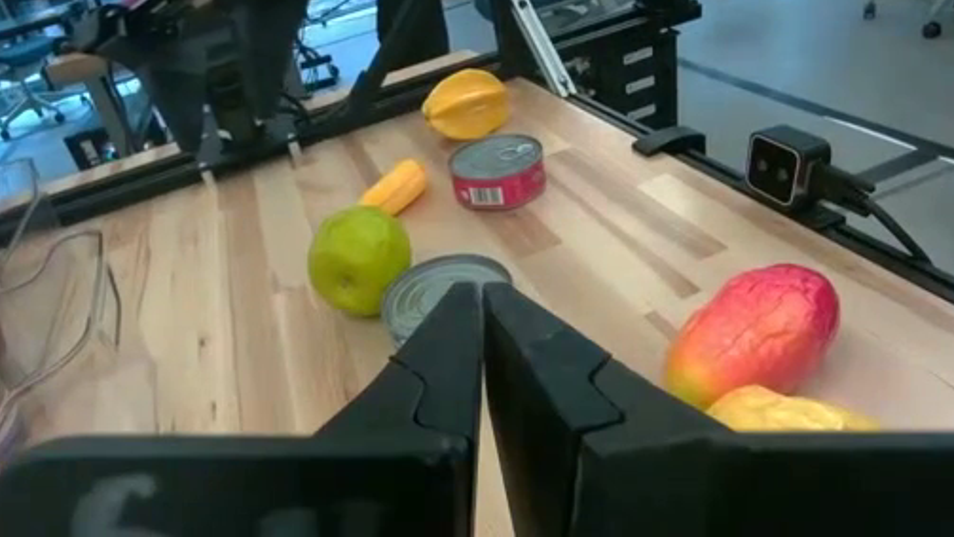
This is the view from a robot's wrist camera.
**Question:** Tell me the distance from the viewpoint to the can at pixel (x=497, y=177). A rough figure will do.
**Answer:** 20 in

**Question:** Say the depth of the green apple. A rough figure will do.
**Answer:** 16 in

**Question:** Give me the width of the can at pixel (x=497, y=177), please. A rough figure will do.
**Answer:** 3 in

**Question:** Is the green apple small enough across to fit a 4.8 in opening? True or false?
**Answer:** true

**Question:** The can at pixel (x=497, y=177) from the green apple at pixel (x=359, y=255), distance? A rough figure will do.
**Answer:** 6 in

